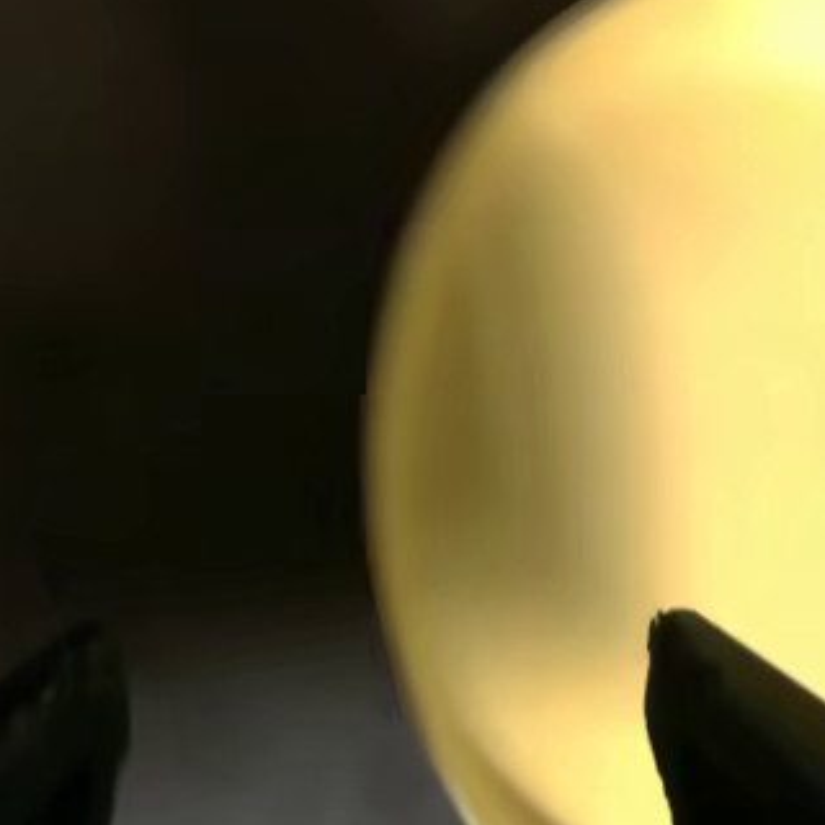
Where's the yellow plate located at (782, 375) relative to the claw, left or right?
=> My answer: right.
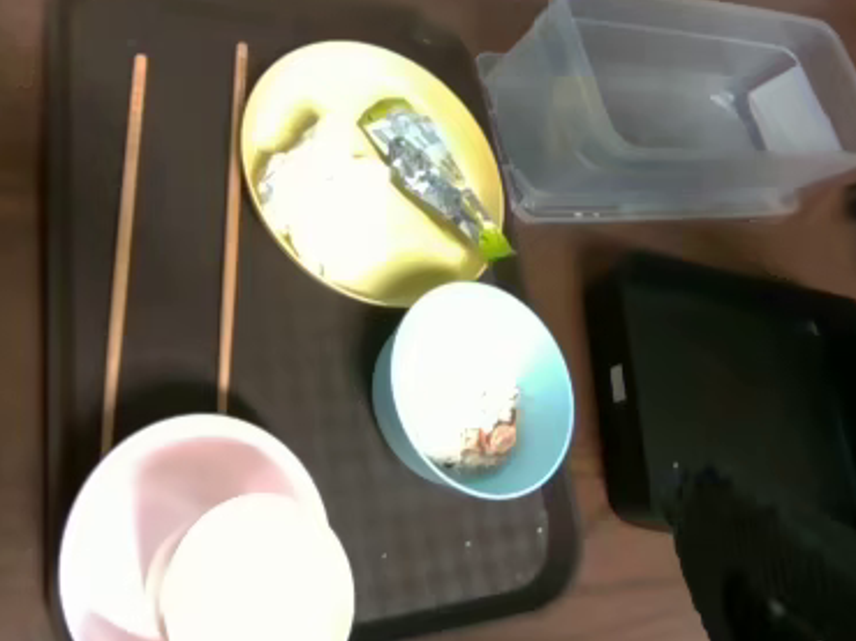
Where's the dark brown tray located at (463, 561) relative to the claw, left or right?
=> My answer: right.
